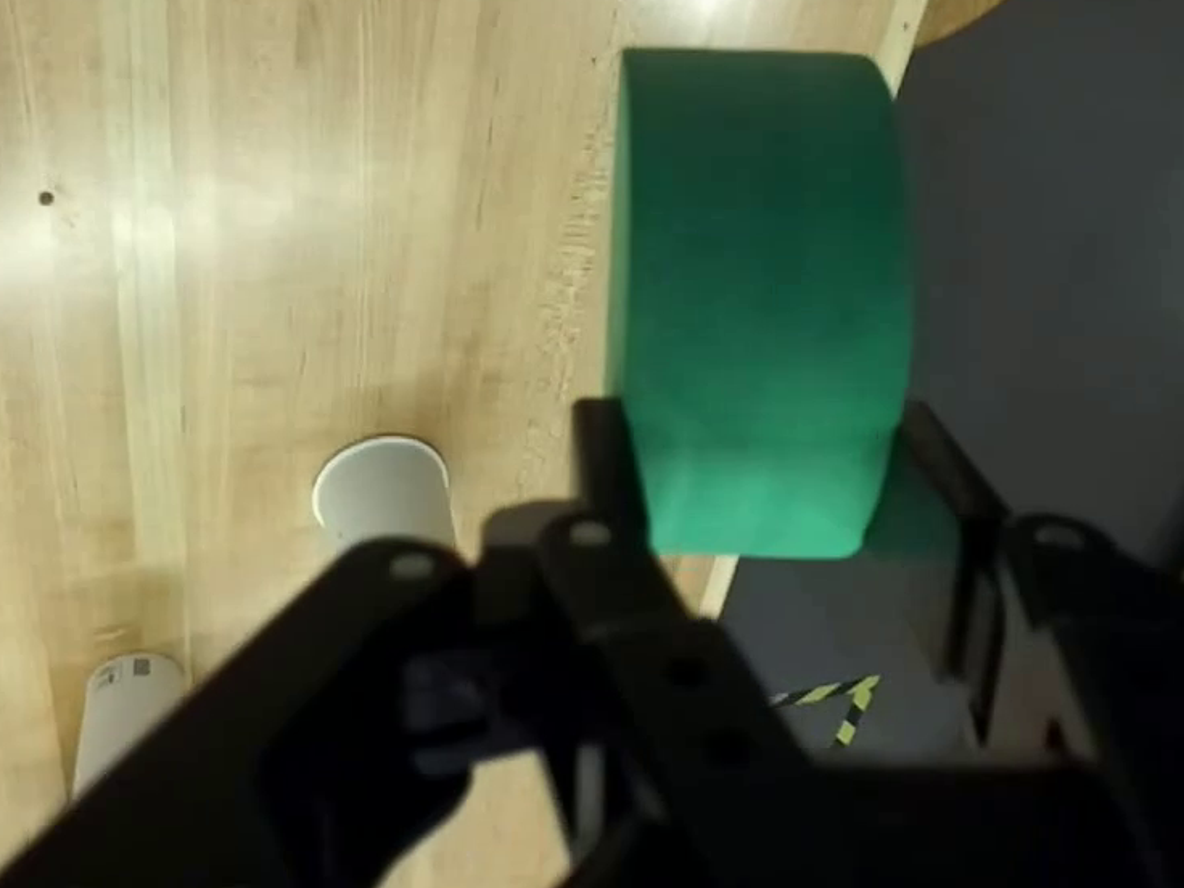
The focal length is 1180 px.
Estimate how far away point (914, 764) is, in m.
0.095
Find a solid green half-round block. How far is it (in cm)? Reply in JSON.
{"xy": [761, 279], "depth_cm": 16.0}
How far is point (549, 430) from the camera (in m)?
0.717
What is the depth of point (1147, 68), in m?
2.183
